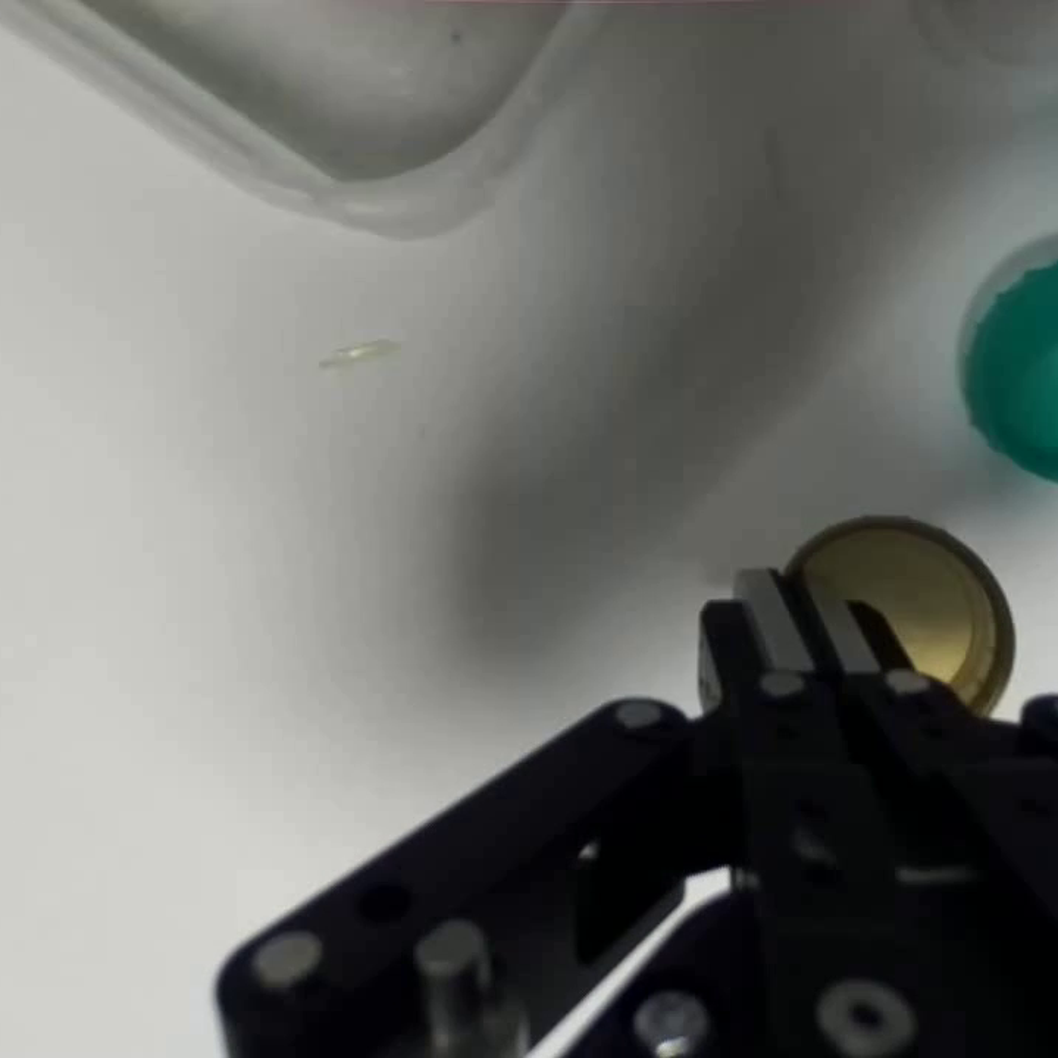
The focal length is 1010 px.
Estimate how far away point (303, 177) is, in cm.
17.5
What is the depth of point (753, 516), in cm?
18.8
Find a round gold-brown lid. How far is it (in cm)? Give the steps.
Pixel: (889, 563)
Opposite edges: (832, 528), (1012, 660)
Span in pixels = sqrt((1012 - 832)**2 + (660 - 528)**2) = 223 px
Actual span ~ 3.7 cm
Distance = focal length * actual span / span in pixels = 1010 * 3.7 / 223 = 16.8 cm
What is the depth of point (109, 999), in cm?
20.6
